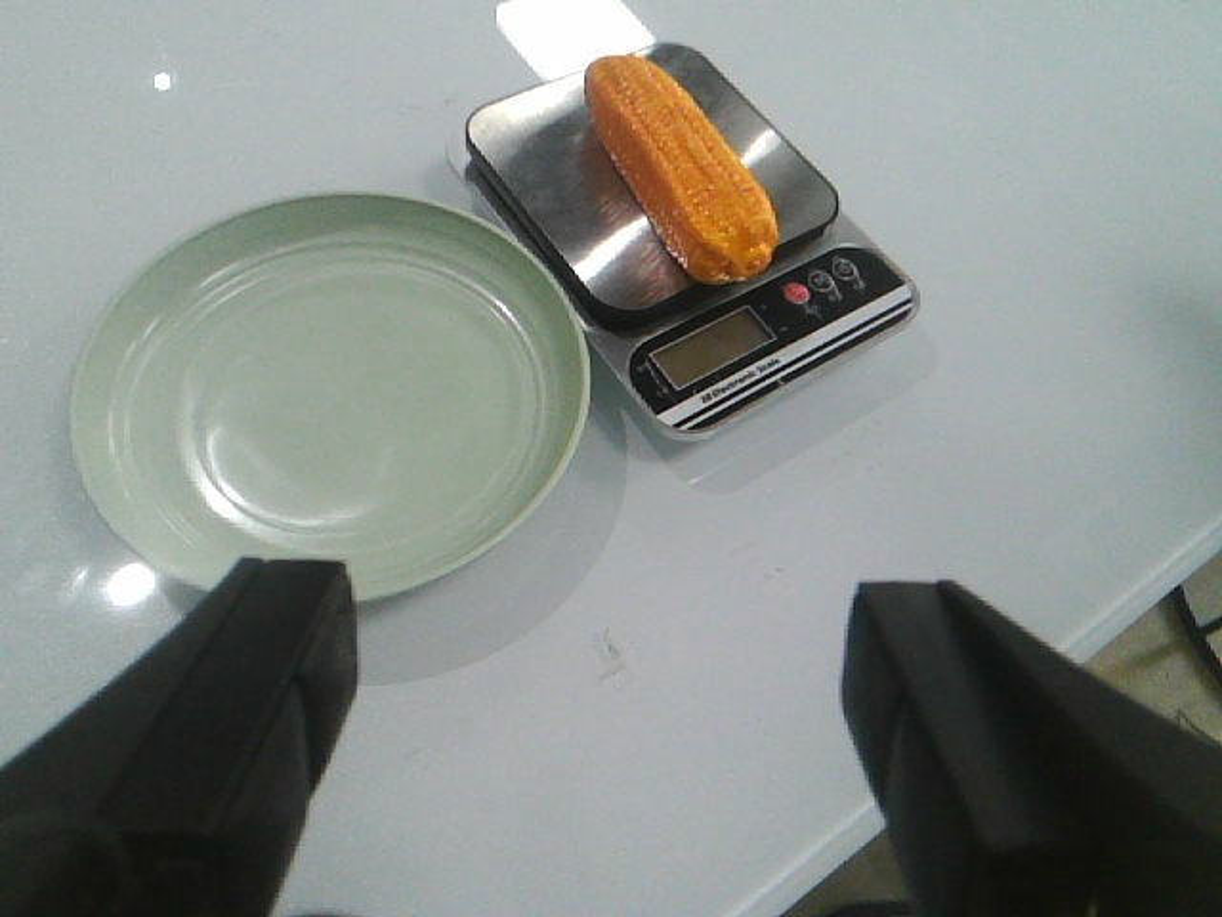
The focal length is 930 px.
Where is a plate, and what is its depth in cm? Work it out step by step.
Position in the image: (346, 377)
Endpoints: (74, 378), (585, 409)
Apparent size = sqrt((585 - 74)^2 + (409 - 378)^2) = 512 px
Physical size ≈ 19.7 cm
Depth = focal length * physical size / apparent size = 930 * 19.7 / 512 = 35.8 cm
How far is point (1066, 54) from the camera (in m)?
0.581
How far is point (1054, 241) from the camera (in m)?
0.492
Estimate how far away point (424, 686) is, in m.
0.339
